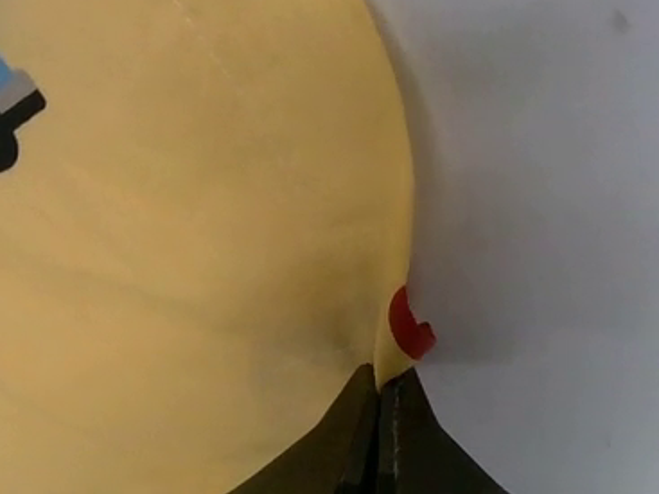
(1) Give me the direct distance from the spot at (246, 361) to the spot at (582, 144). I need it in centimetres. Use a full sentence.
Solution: Measured point to point, the spot at (246, 361) and the spot at (582, 144) are 8.6 centimetres apart.
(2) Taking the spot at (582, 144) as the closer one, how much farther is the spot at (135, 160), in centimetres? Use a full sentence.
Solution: Taking the spot at (582, 144) as the reference, the spot at (135, 160) is farther away by 2.4 centimetres.
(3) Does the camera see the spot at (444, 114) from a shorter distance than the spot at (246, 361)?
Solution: Yes.
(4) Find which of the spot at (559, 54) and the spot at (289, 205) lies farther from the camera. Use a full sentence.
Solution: Comparing the spot at (289, 205) and the spot at (559, 54), the more distant object is the spot at (289, 205).
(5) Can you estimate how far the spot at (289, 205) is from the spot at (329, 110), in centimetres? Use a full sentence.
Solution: The straight-line distance between the spot at (329, 110) and the spot at (289, 205) is 2.1 centimetres.
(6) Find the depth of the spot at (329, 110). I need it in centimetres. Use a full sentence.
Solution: The distance from the camera to the spot at (329, 110) is 13.0 centimetres.
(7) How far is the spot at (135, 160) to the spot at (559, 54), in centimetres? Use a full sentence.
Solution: distance from the spot at (135, 160) to the spot at (559, 54) is roughly 8.2 centimetres
